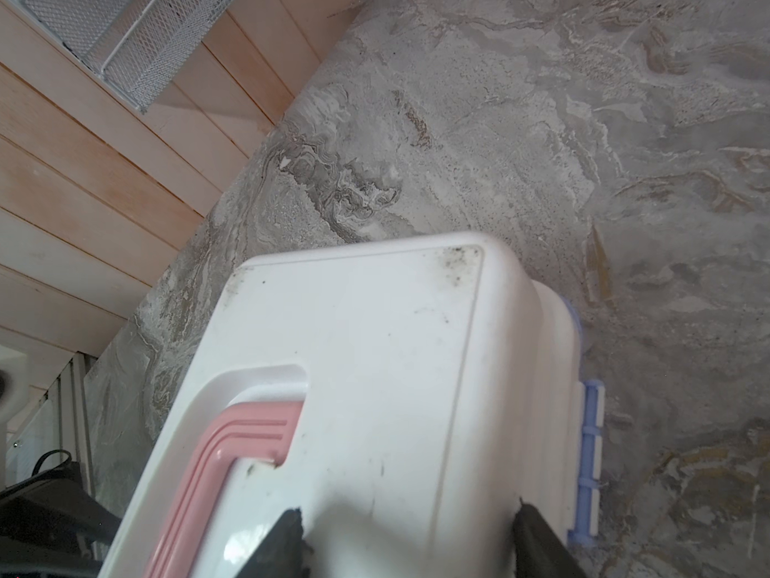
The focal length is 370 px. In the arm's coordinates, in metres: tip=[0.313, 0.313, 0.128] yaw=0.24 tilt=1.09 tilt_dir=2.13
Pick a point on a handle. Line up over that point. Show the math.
Handle: at (215, 469)
Spot straight below the gripper: (395, 530)
Error right in the picture ~ -0.069 m
Error up in the picture ~ 0.019 m
Picture right, in the arm's axes = (cos(yaw), sin(yaw)) = (cos(0.24), sin(0.24)) = (0.971, 0.238)
Picture up, in the arm's axes = (-sin(yaw), cos(yaw)) = (-0.238, 0.971)
Move = error right * picture right + error up * picture up = -0.069 * (0.971, 0.238) + 0.019 * (-0.238, 0.971) = (-0.072, 0.002) m
New position = tip + move = (0.313, 0.313) + (-0.072, 0.002) = (0.241, 0.315) m
Distance to move = sqrt((-0.072)**2 + 0.002**2) = 0.072 m
Lined up to begin with (within 0.02 m)? 0.072 >= 0.02, so no
